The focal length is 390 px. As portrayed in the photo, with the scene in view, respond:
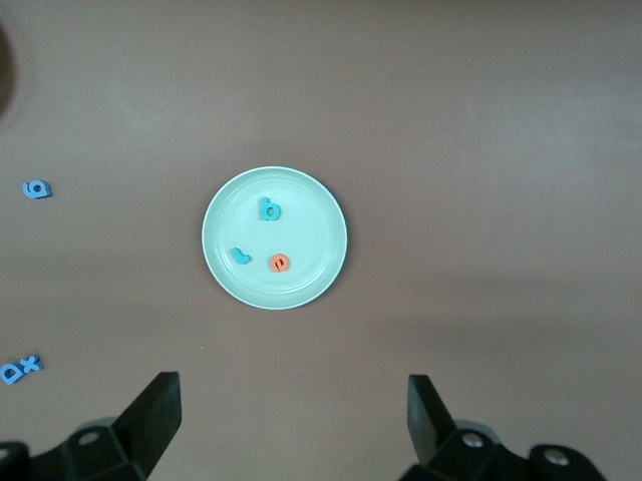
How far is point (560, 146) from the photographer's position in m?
0.527

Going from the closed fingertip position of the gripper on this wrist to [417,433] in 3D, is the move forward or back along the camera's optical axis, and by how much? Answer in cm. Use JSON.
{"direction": "back", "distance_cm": 3.1}

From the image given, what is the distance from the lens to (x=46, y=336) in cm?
58.8

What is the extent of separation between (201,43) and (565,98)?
49.6 cm

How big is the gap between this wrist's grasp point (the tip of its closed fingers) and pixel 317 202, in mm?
387

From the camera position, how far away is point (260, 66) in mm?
522

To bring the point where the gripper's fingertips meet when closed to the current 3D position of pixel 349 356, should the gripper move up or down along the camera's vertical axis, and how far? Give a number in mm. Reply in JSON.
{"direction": "down", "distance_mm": 110}

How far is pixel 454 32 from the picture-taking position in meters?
0.509

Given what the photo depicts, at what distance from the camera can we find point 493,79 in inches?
20.34

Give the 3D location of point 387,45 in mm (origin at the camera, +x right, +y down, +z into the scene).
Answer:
(86, -262, 514)

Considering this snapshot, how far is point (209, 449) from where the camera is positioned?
1.997 ft

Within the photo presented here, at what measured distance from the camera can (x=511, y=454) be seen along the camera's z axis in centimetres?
10.7

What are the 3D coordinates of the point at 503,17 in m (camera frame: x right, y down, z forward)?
(0.236, -0.296, 0.505)

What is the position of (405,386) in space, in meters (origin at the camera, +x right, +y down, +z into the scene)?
(0.124, 0.217, 0.581)

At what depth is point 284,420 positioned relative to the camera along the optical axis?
1.957 ft

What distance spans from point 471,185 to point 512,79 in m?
0.149

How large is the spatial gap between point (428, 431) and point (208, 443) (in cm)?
59.3

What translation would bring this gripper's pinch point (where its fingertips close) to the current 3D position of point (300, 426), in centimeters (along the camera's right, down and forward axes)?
(-2.5, 22.6, 43.3)

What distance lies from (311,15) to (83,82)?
326 mm

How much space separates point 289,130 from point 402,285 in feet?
0.886

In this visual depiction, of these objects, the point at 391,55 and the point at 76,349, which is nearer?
the point at 391,55

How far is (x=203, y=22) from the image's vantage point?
1.692ft

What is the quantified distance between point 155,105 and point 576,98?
0.572 m

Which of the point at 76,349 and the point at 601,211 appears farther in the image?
the point at 76,349

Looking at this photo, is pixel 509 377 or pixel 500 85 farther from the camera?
pixel 509 377
